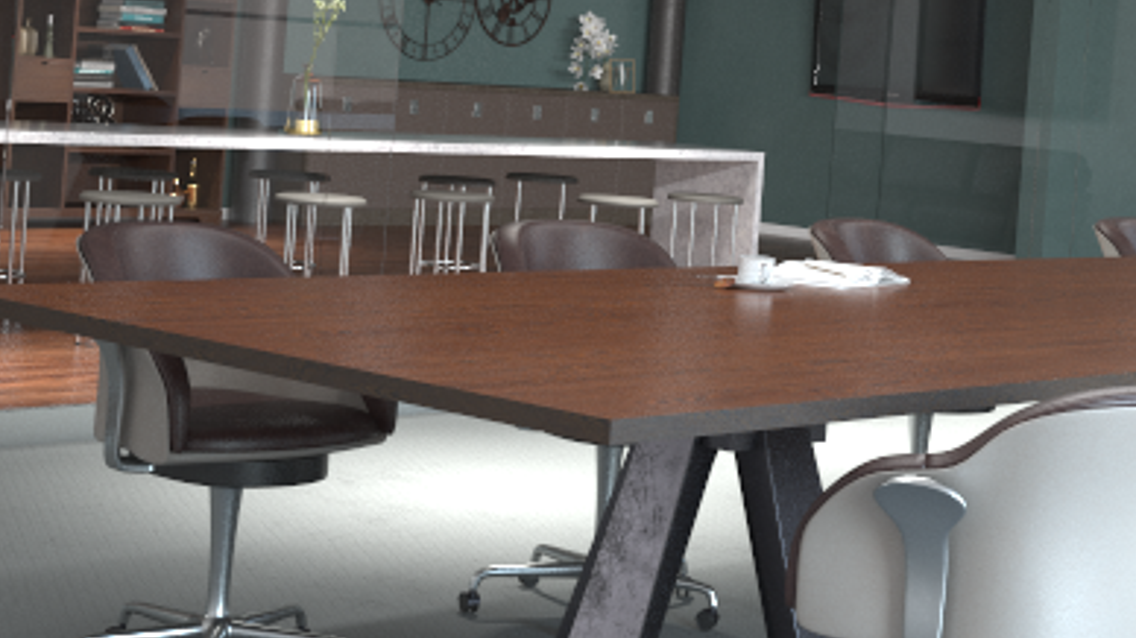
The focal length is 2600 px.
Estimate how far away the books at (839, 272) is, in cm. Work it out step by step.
Edge pixels: (770, 273), (907, 278)
Real size ≈ 26.6 cm
Size in pixels = sqrt((907 - 770)^2 + (278 - 273)^2) = 137 px
Depth = focal length * real size / size in pixels = 2600 * 26.6 / 137 = 504.8 cm
